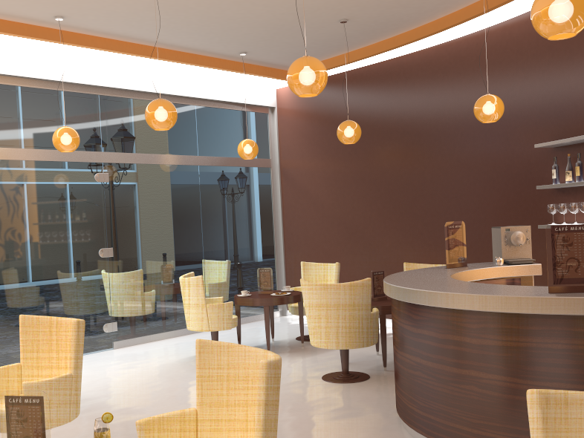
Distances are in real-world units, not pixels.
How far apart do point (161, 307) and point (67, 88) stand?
10.6 ft

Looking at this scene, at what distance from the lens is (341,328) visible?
6.25 metres

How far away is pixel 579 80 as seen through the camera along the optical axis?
6936 millimetres

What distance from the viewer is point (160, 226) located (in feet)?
30.6

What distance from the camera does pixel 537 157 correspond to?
24.7 ft

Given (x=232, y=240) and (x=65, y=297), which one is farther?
(x=232, y=240)

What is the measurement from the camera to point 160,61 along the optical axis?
9.05 metres

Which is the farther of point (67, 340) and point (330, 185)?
point (330, 185)

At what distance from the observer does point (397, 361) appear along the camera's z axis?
16.1 ft

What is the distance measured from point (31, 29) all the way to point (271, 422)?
628 centimetres

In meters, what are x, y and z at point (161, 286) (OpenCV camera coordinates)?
(-1.86, 0.96, 9.28)

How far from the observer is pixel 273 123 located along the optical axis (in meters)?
11.1

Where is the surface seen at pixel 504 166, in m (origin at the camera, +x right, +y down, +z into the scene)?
(2.52, -0.62, 7.99)

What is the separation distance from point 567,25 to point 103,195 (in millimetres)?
6510

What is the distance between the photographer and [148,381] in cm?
674

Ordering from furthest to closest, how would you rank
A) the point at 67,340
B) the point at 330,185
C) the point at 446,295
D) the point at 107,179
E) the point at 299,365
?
the point at 330,185
the point at 107,179
the point at 299,365
the point at 67,340
the point at 446,295

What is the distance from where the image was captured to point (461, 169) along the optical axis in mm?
8555

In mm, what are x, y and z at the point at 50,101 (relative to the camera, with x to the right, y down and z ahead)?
(-3030, -1476, 8151)

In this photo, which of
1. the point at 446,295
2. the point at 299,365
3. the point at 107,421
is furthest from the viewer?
the point at 299,365

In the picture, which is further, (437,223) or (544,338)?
(437,223)

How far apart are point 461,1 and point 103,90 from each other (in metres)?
4.61

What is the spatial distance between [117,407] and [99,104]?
4.41 metres

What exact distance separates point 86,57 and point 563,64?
18.7 ft
